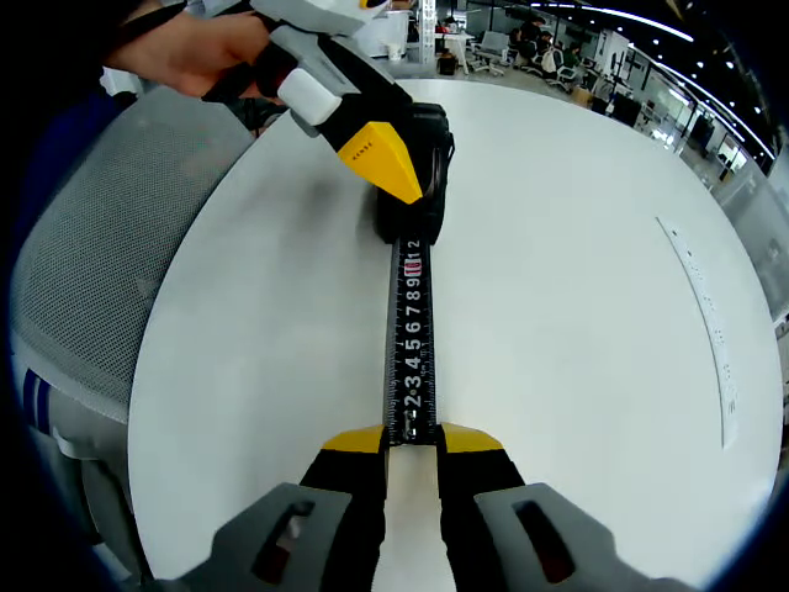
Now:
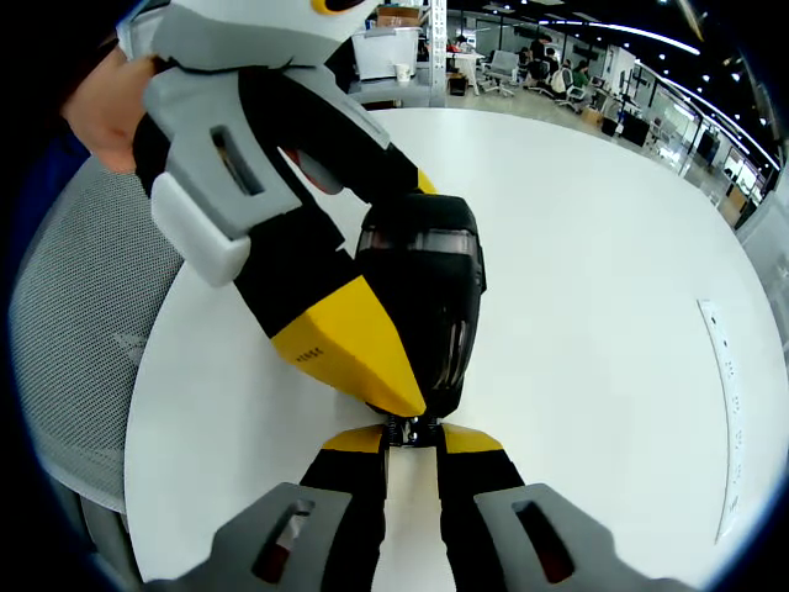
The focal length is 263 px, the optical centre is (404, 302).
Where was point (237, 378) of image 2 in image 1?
[271, 247]
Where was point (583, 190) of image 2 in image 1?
[547, 135]
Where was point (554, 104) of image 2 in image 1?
[544, 83]
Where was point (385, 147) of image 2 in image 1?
[392, 83]
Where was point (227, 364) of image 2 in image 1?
[262, 241]
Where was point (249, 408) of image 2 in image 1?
[282, 264]
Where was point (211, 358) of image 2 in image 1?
[247, 241]
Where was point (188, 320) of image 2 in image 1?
[222, 225]
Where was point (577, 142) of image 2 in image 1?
[550, 105]
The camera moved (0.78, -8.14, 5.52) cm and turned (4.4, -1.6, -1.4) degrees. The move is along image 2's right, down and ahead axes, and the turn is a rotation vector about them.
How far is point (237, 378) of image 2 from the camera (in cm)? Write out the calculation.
Match in image 1: (271, 247)
Lens distortion: too large to triangulate
Depth: about 14.1 cm
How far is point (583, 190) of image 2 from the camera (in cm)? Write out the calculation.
Match in image 1: (547, 135)
Lens distortion: too large to triangulate
Depth: about 23.9 cm
